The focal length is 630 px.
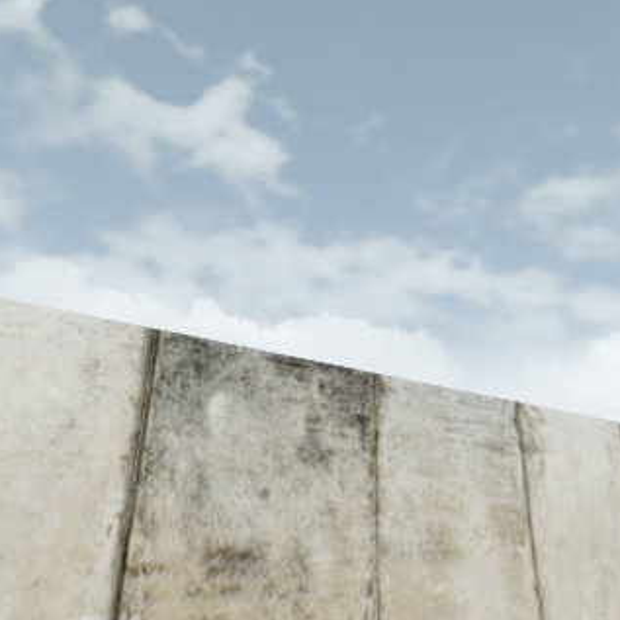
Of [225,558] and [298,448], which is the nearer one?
[225,558]

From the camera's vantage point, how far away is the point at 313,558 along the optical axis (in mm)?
2997

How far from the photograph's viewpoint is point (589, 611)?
405 cm

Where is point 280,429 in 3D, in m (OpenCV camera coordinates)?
(-0.13, 0.53, 3.03)

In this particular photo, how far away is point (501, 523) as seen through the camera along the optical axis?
3.77 metres

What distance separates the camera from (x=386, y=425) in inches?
135

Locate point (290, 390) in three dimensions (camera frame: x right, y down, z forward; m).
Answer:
(-0.09, 0.36, 3.11)

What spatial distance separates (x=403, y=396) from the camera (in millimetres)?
3547

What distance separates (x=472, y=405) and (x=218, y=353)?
5.62ft

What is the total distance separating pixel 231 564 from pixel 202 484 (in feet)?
1.09

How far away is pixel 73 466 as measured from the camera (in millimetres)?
2471

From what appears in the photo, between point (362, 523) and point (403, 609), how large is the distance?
0.43 metres

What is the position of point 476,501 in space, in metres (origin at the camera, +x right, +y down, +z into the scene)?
(0.93, 1.03, 3.69)

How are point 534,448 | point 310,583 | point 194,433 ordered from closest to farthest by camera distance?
1. point 194,433
2. point 310,583
3. point 534,448

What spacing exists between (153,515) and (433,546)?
1.53 meters

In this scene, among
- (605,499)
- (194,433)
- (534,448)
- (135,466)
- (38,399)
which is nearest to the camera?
(38,399)

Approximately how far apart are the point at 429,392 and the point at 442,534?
0.72 m

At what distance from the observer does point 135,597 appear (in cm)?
252

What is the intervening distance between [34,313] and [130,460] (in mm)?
679

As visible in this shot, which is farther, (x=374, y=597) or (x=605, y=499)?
(x=605, y=499)

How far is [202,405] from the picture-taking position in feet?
9.27

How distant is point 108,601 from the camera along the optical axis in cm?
246

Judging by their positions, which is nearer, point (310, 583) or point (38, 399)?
point (38, 399)
